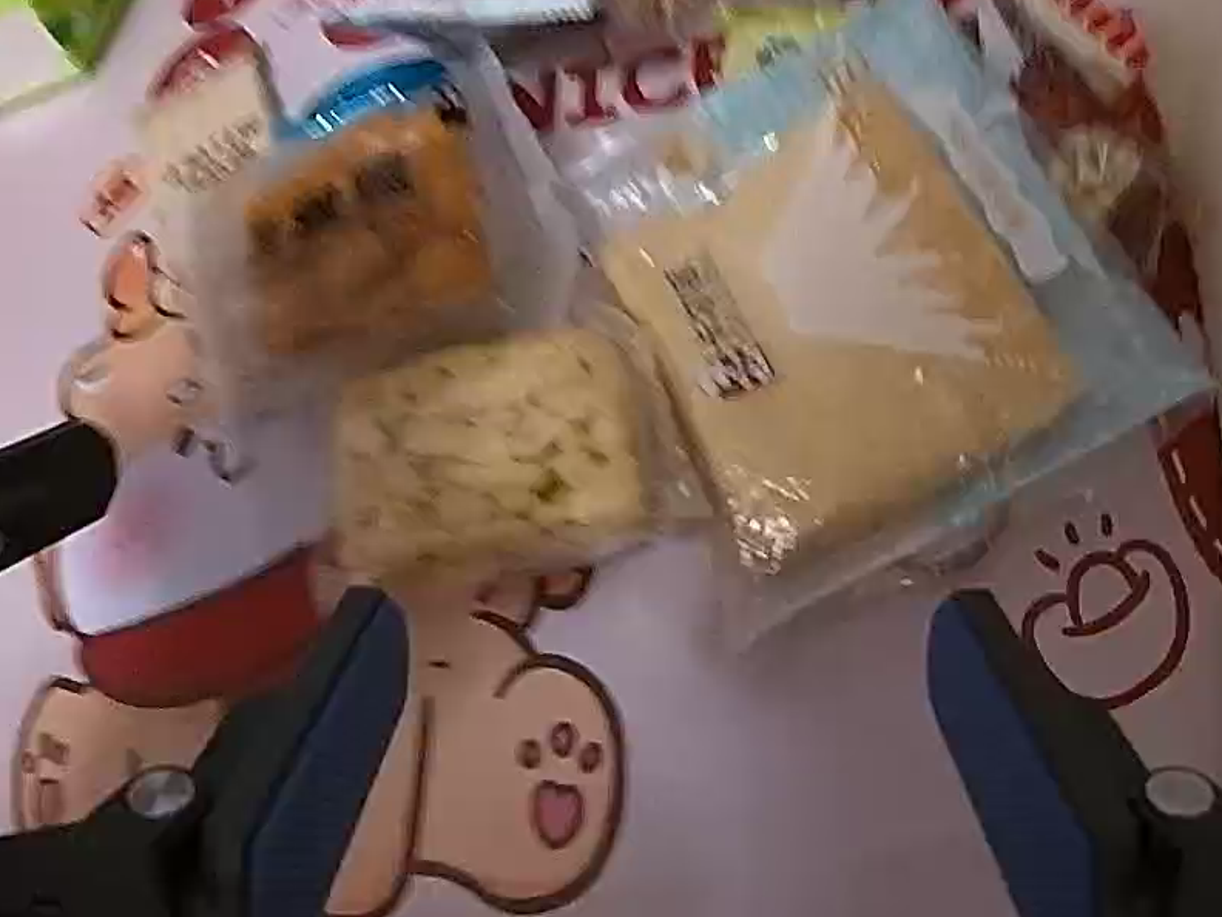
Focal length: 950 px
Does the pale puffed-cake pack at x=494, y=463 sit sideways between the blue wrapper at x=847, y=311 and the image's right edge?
No
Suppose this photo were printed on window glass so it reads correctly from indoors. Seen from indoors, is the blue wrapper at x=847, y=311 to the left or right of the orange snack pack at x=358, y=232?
Right
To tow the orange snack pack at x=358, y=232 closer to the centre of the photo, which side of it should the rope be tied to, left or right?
Right
